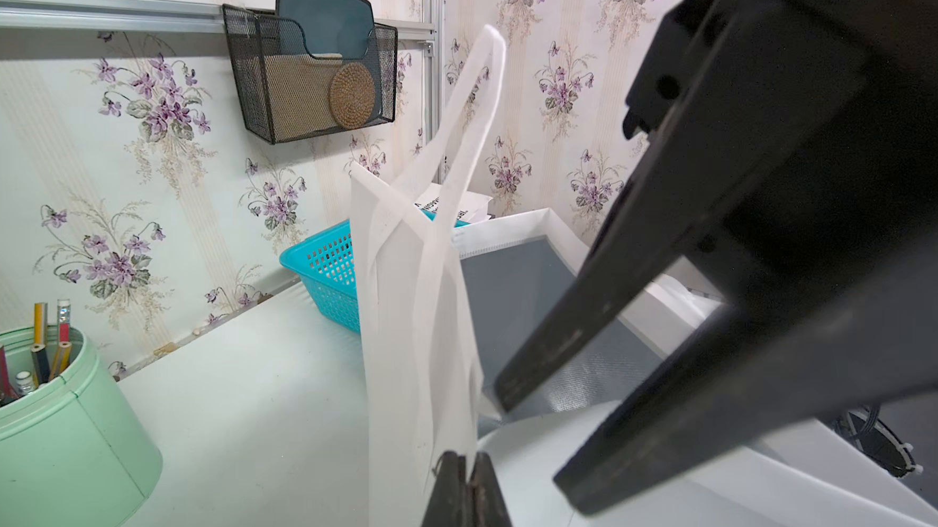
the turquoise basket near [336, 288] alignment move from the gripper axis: 173 millimetres left; 144 millimetres down
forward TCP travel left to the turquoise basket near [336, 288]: 340 millimetres
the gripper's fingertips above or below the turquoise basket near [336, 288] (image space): below
